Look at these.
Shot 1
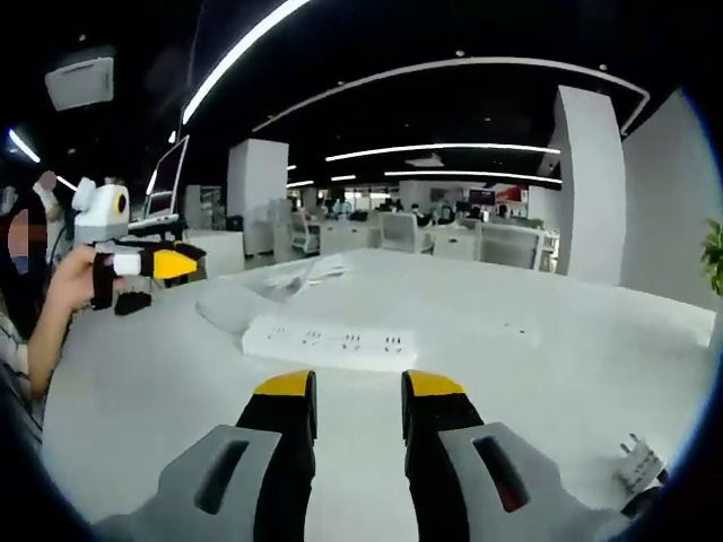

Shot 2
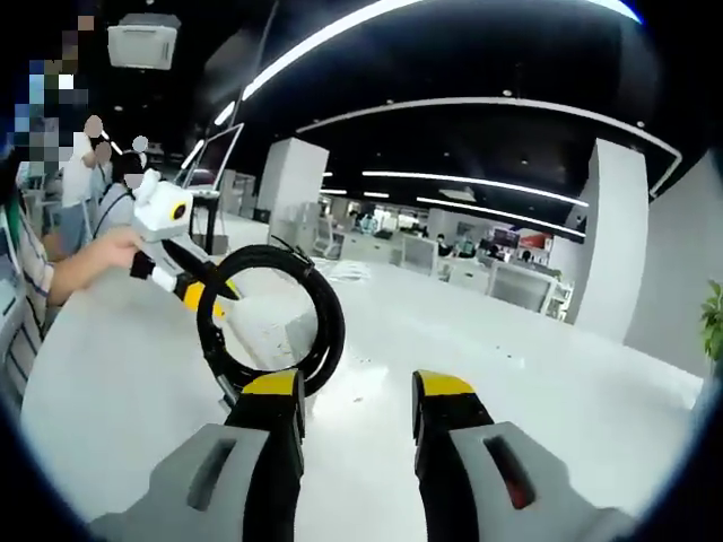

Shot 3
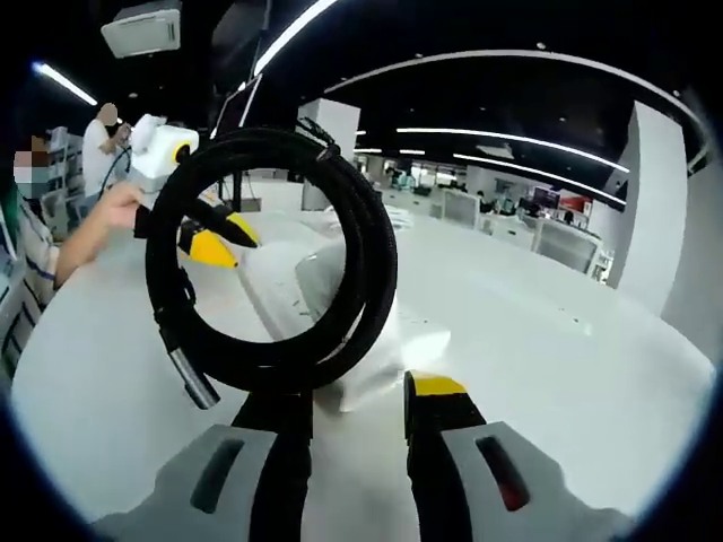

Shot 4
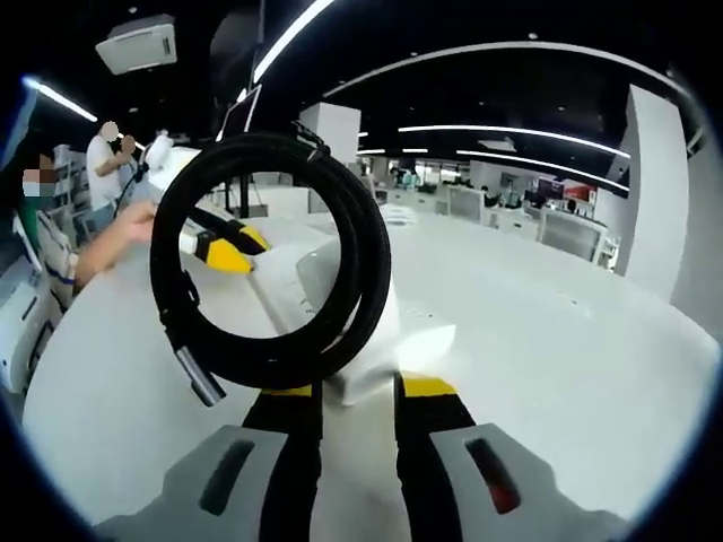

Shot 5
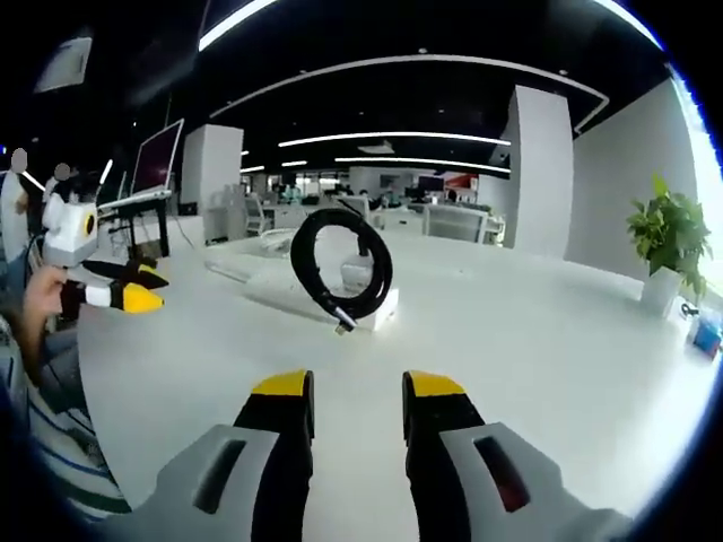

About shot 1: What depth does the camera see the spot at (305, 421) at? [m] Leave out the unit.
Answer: 0.07
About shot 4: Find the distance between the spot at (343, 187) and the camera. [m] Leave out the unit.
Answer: 0.08
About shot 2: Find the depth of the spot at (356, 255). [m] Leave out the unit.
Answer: 3.04
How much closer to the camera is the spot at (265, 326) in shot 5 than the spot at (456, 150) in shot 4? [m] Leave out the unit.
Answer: 4.08
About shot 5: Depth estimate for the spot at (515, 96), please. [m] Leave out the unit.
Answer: 1.65
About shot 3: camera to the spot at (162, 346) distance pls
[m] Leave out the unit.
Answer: 0.12
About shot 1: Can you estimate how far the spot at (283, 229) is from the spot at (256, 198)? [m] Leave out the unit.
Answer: 1.18
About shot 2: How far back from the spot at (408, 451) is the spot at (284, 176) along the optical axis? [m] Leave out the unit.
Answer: 4.18
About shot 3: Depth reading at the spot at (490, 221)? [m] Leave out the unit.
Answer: 2.07
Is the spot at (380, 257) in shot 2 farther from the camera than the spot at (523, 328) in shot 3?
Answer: yes
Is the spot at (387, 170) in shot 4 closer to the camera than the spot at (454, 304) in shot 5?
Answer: no
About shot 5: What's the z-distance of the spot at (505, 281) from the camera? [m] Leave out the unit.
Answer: 0.46
